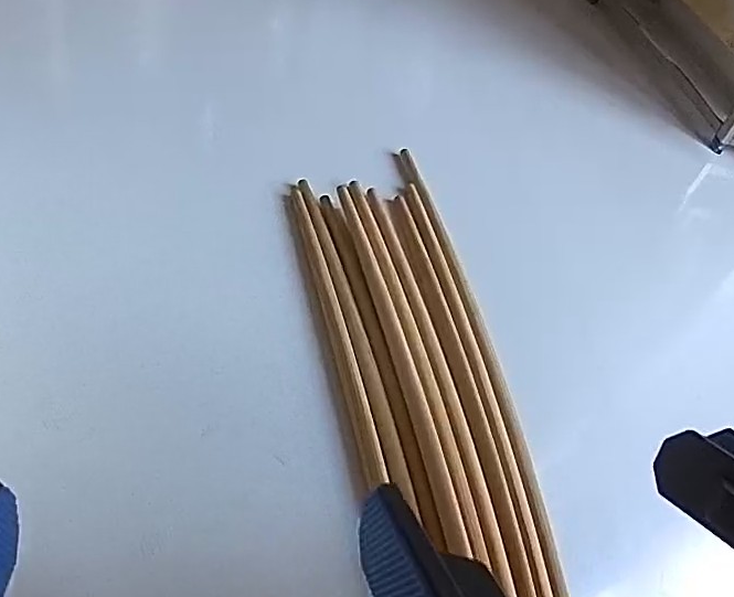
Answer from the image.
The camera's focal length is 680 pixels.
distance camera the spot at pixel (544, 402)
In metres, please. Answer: Its depth is about 0.263 m.
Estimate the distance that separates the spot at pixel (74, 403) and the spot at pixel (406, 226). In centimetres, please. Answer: It comes to 15.8 cm.
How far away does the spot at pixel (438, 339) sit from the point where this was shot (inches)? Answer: 10.2 in.
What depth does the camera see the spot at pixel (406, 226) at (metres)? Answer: Approximately 0.292 m.
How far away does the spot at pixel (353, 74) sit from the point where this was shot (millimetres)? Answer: Depth: 361 mm.
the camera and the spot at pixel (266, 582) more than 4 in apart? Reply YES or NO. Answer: YES
